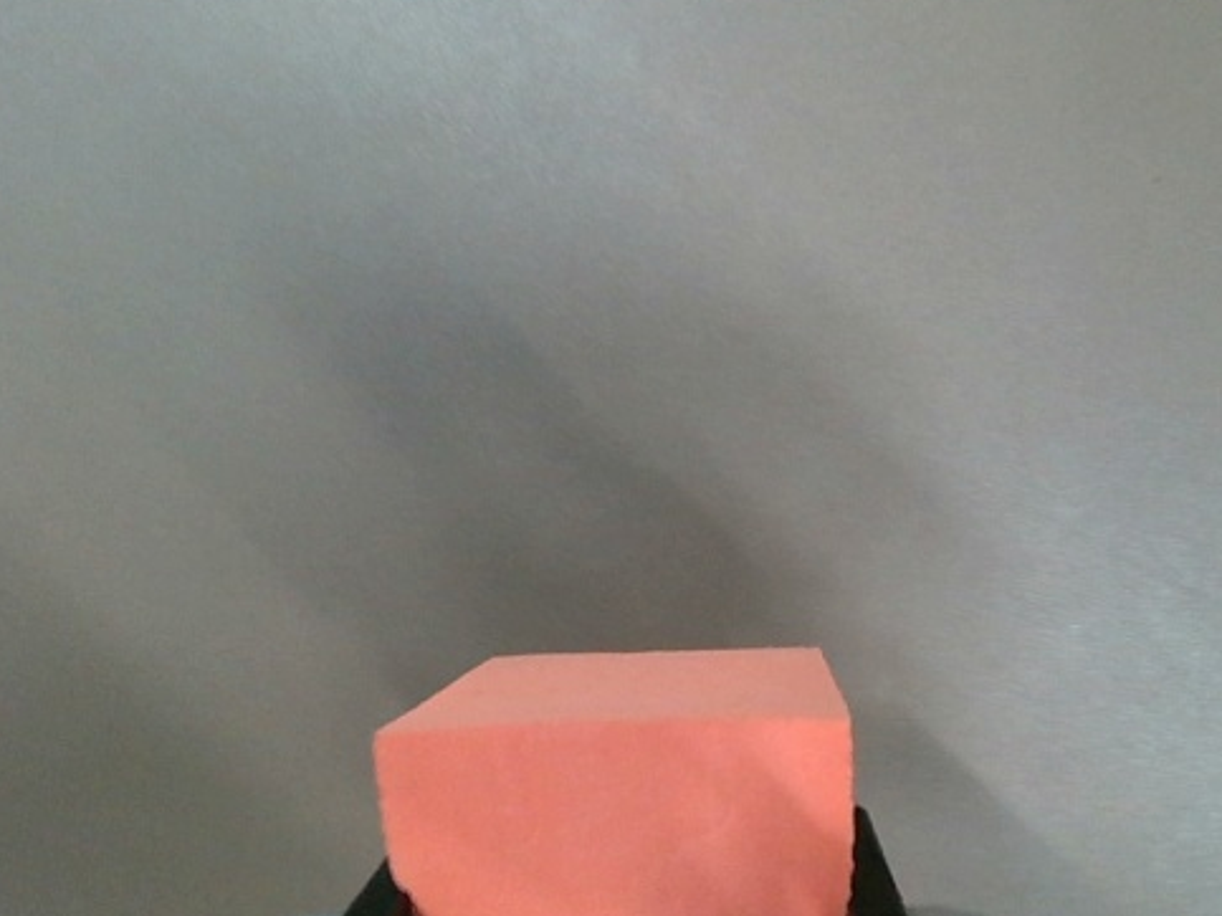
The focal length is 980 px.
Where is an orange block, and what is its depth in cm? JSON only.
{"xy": [618, 831], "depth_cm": 12.1}
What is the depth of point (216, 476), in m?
0.250
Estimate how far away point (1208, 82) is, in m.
0.210
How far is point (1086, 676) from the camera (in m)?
0.216
